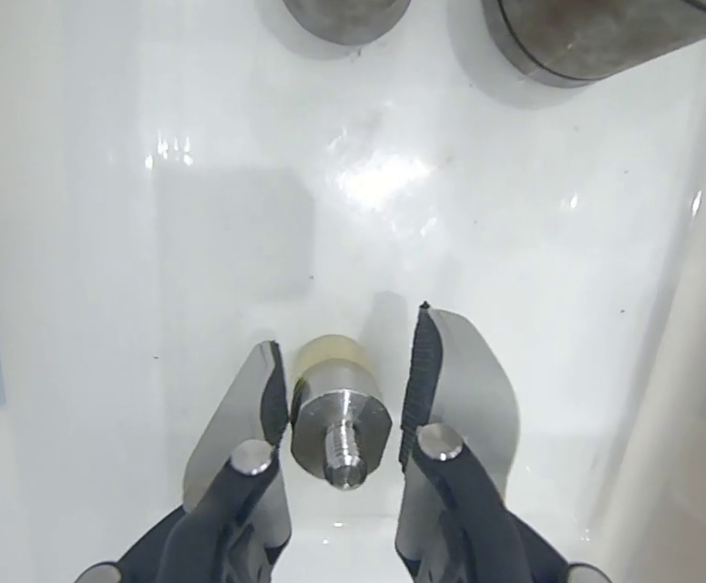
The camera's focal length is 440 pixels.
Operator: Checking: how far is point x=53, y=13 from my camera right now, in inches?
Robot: 4.7 inches
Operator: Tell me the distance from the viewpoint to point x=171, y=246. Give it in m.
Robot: 0.132 meters
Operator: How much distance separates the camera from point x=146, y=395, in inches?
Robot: 5.5 inches
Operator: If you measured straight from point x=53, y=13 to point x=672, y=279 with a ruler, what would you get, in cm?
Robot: 20.1 centimeters
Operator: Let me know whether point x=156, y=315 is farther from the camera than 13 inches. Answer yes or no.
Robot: No
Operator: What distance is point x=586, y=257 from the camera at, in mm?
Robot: 142 millimeters
